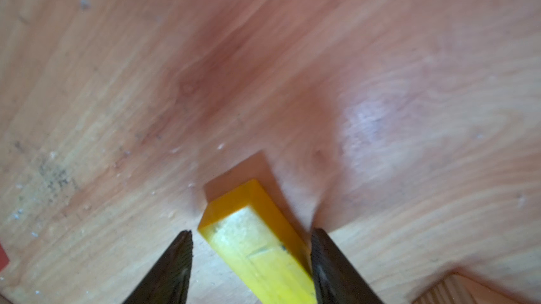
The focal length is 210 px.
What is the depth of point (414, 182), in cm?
8.4
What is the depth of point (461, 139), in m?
0.076
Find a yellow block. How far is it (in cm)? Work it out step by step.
Pixel: (245, 228)
Endpoints: (235, 273), (293, 229)
Size in pixels = √((293 - 235)² + (273 - 229)²) = 73 px
Real size ≈ 3.2 cm
Distance from the camera = focal length × real size / size in pixels = 210 × 3.2 / 73 = 9.2 cm
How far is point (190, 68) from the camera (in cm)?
8.0
